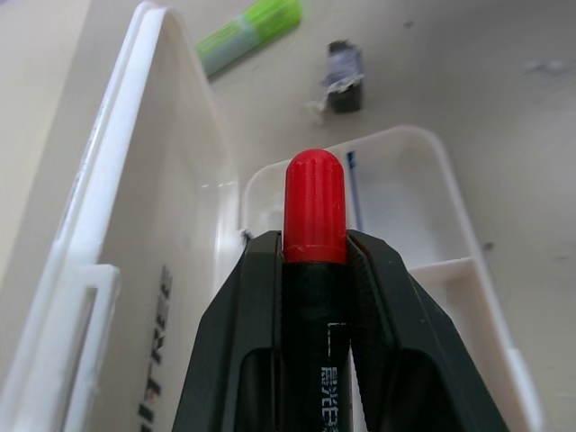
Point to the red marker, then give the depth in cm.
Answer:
[315,207], 9.1 cm

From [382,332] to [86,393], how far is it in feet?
0.210

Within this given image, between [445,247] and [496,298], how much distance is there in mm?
26

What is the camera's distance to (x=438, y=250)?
145mm

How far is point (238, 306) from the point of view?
2.56 inches

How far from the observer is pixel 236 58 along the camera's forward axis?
28.4 centimetres

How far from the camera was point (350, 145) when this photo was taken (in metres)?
0.192

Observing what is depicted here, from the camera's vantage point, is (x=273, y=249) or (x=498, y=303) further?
(x=498, y=303)

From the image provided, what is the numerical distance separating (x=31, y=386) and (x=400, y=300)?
7.7 cm

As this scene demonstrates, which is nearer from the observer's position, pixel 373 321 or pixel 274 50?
pixel 373 321

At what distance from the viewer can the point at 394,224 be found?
158 millimetres

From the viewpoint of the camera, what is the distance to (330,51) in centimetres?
22.8

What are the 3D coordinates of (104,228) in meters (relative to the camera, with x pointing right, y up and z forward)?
(-0.050, -0.003, 0.096)

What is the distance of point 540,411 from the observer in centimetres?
11.1

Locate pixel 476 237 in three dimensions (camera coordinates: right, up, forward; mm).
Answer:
(76, -8, 142)

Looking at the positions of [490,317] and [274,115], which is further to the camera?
[274,115]

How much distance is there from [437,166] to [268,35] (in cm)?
18.1

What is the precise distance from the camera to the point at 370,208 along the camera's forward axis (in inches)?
6.59
